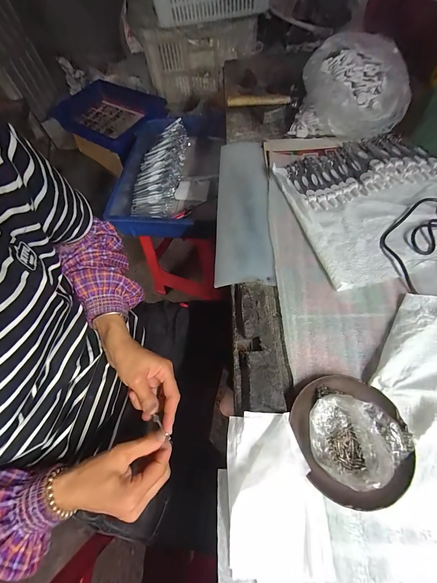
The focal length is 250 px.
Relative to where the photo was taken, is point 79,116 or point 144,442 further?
point 79,116

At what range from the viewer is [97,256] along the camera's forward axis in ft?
1.245

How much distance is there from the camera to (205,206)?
63.7 centimetres

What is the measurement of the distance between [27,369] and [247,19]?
1329 mm

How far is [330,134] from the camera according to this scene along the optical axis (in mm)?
514

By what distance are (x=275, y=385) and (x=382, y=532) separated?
156 mm

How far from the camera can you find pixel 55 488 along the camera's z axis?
0.258 metres

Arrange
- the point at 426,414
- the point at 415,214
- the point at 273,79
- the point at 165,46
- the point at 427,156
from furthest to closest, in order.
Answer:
the point at 165,46 → the point at 273,79 → the point at 427,156 → the point at 415,214 → the point at 426,414

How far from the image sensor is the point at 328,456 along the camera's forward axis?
24.9cm

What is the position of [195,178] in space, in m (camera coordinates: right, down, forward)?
(-0.062, -0.313, 0.685)

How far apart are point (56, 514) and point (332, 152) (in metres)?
0.680

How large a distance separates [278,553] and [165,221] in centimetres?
54.6

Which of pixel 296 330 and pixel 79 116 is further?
pixel 79 116

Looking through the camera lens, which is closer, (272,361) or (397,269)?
(272,361)

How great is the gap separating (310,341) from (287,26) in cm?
152.4

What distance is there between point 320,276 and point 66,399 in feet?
1.264

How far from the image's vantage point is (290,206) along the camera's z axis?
0.424 m

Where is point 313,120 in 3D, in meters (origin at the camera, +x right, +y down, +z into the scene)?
(0.193, -0.348, 0.502)

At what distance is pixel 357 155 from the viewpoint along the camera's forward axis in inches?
17.85

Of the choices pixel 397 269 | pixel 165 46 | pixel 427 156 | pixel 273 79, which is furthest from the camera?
pixel 165 46

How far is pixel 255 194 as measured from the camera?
469 mm

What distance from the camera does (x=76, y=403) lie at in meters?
0.320

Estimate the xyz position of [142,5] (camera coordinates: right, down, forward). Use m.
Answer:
(-0.276, -1.034, 0.894)
